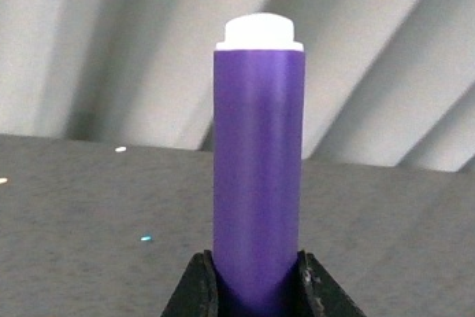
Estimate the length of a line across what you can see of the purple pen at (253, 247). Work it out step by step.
Real span ≈ 1.4 cm
Edges: (214, 247), (297, 248)
Span in pixels = √((297 - 214)² + (248 - 247)²) = 83 px
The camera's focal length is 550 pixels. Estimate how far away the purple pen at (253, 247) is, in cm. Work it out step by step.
Depth = focal length · real span / span in pixels = 550 · 1.4 / 83 = 9.3 cm
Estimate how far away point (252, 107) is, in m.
0.085
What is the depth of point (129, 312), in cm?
35.4
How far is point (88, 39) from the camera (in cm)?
40.3
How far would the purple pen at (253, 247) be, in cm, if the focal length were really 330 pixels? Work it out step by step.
Depth = focal length · real span / span in pixels = 330 · 1.4 / 83 = 5.6 cm
